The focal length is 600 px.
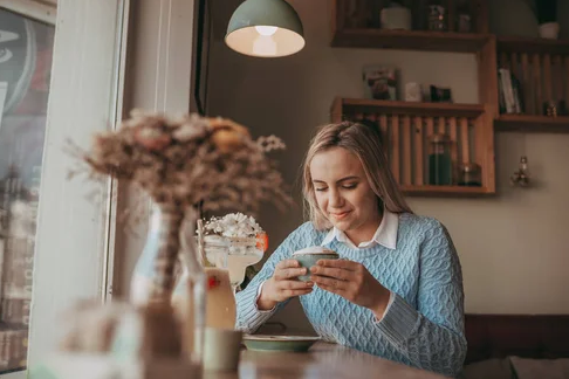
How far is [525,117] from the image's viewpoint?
3.41 meters

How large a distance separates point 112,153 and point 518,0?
3.72 meters

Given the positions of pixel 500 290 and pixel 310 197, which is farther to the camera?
pixel 500 290

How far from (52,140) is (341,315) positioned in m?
0.97

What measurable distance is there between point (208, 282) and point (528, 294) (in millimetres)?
2887

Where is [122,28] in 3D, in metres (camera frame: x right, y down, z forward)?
(-0.57, -0.56, 2.13)

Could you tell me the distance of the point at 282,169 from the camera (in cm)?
354

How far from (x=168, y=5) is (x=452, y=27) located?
6.52 ft

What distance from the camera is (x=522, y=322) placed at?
10.3 feet

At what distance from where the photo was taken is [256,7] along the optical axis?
217cm

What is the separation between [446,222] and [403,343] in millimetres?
2201

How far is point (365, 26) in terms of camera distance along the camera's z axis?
138 inches

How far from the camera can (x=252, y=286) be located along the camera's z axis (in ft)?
5.77

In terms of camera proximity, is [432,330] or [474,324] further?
[474,324]

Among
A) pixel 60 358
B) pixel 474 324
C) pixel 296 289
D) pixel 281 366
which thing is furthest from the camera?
pixel 474 324

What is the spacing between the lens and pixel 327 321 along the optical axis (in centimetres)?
183

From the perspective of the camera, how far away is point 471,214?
3514 mm

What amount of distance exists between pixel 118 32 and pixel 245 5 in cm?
46

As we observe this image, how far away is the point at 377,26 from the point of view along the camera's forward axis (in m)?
3.56

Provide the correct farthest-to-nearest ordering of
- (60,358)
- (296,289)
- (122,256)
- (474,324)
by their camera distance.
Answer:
(474,324), (122,256), (296,289), (60,358)

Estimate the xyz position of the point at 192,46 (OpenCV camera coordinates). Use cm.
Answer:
(-35, -54, 230)

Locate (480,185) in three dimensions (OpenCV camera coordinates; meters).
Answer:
(1.11, -0.02, 3.38)

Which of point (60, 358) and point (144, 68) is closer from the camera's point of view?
point (60, 358)
